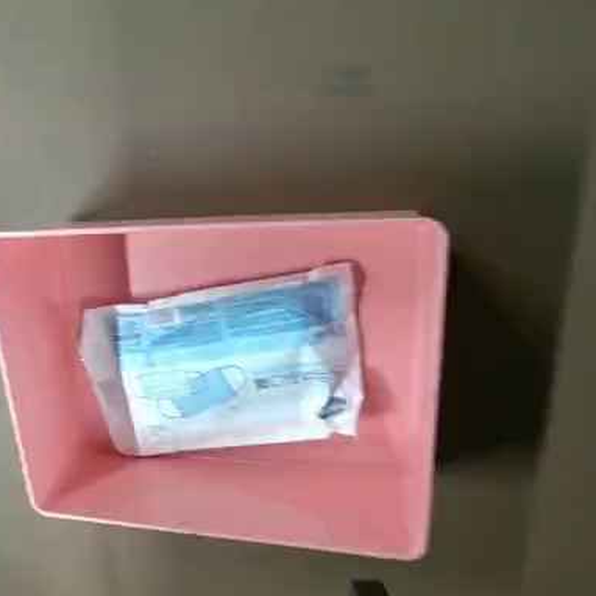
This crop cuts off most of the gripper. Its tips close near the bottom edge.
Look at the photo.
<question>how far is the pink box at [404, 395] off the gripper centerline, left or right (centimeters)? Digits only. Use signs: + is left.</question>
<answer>-16.2</answer>
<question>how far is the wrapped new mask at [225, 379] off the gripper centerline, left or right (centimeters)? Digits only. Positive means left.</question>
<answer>-1.9</answer>
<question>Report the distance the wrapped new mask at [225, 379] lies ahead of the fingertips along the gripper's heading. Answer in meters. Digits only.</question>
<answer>0.353</answer>
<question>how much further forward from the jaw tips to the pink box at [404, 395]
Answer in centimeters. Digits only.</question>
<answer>33.0</answer>
